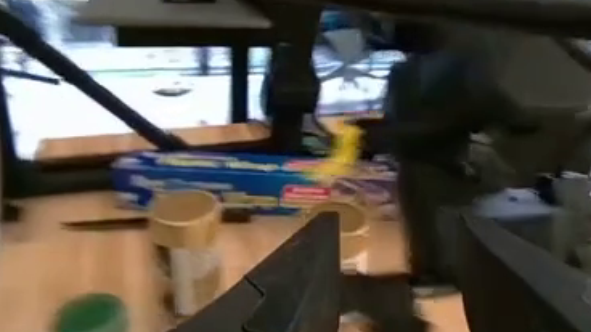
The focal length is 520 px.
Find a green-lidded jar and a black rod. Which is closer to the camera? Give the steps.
Green-lidded jar: pixel (92, 321), depth ≈ 32.4 cm
Black rod: pixel (10, 24), depth ≈ 57.3 cm
Depths: 32.4 < 57.3
Answer: green-lidded jar
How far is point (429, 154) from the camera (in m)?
0.274
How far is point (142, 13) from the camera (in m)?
1.060
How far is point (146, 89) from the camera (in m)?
3.040
